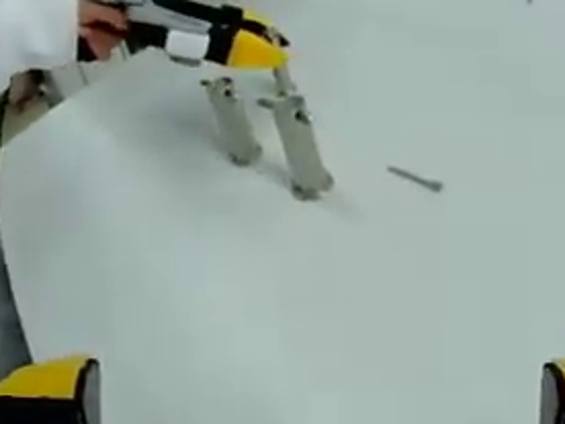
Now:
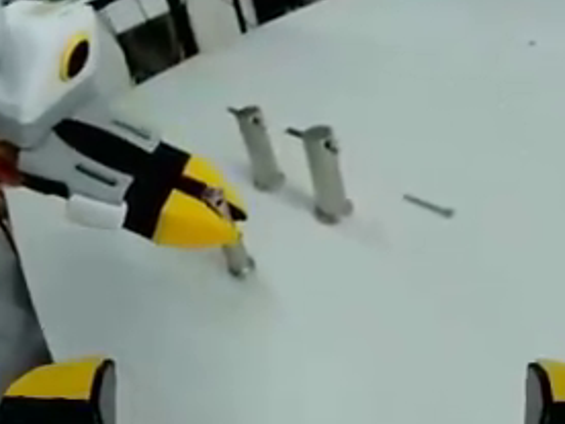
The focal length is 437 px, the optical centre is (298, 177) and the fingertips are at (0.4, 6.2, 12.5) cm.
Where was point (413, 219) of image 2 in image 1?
[399, 193]
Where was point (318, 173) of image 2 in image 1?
[291, 145]
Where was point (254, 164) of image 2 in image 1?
[229, 138]
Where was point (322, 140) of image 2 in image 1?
[293, 110]
